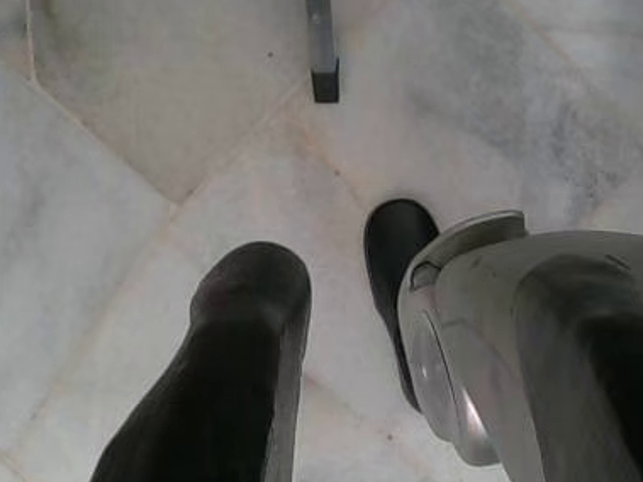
Operator: Seen from the camera, which is farther off, the marble floor @ (73, 102) or pixel (555, 323)?
A) pixel (555, 323)
B) the marble floor @ (73, 102)
Robot: B
Operator: Camera-to-pixel (178, 94) range?
A) 59.6 centimetres
B) 91.2 centimetres
C) 39.0 centimetres
D) 139.5 centimetres
Robot: A
Operator: 85 centimetres — is pixel (78, 452) closer than that to the camera?
A) Yes
B) No
Robot: A
Operator: So how far away from us is pixel (431, 165) in this picture?
A) 59.1 centimetres
B) 102.2 centimetres
Robot: A
Operator: Do you think pixel (564, 336) or pixel (21, 172) is closer to the camera?
A) pixel (564, 336)
B) pixel (21, 172)
Robot: A
Operator: Along the viewing direction, how far away is pixel (202, 145)?
A) 59.8 centimetres
B) 88.3 centimetres
Robot: A
